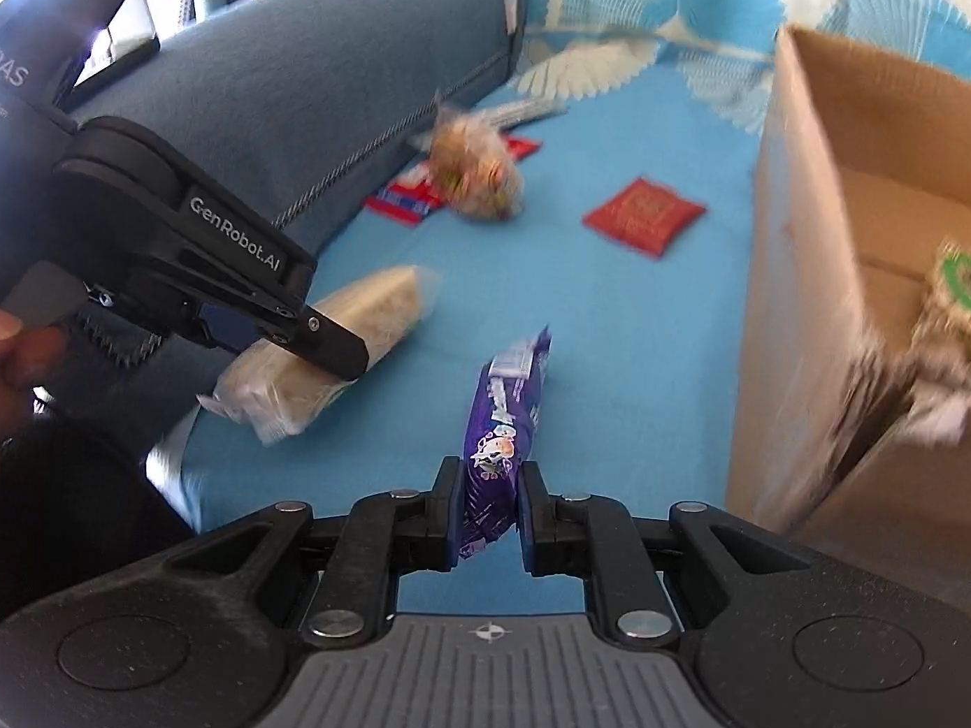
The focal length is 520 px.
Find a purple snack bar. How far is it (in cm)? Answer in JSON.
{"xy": [510, 383], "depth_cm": 16.2}
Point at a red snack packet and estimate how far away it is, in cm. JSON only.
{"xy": [646, 214], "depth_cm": 33.0}
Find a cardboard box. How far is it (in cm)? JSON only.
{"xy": [887, 156], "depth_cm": 29.8}
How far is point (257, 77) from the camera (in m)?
0.267
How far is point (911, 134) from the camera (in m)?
0.273
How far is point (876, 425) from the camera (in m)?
0.084
